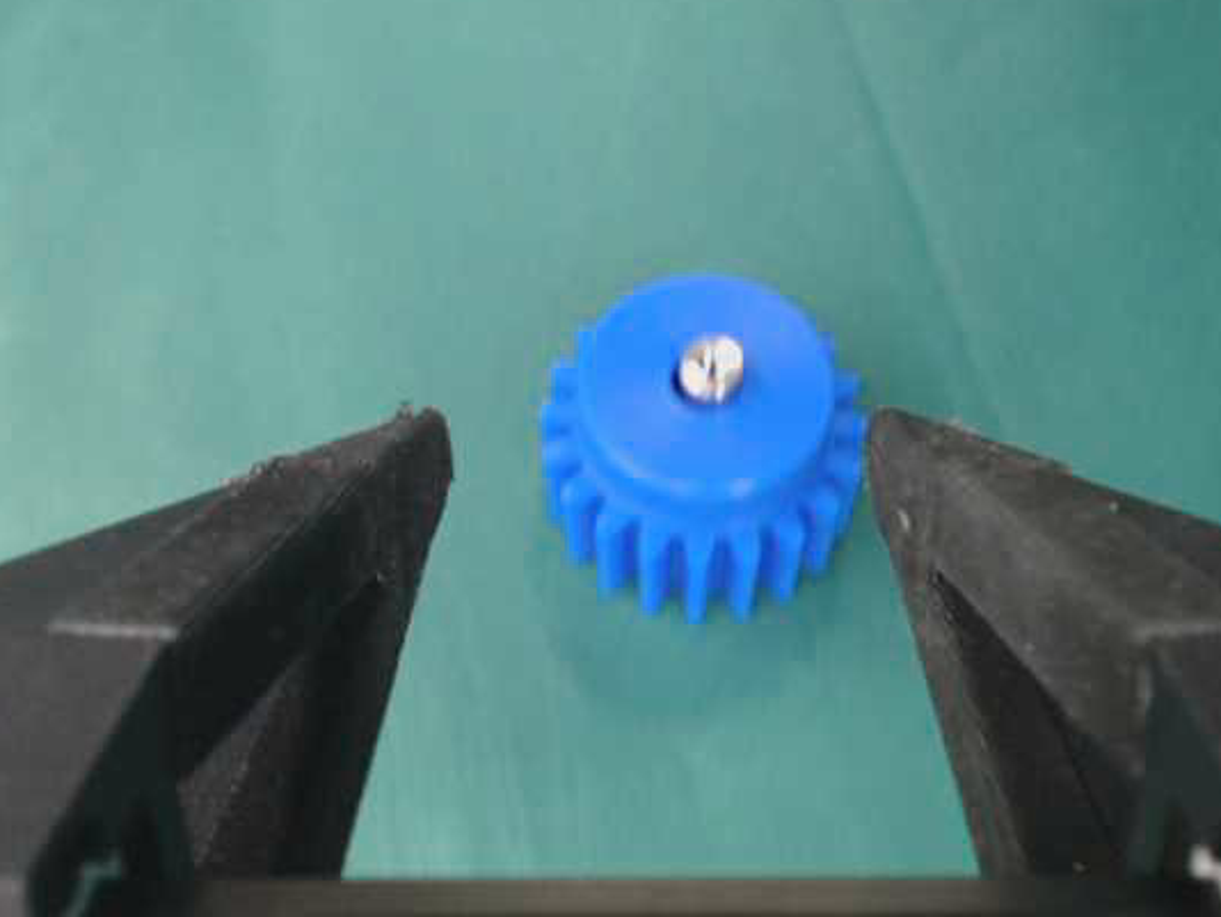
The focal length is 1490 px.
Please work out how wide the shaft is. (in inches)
0.5 inches
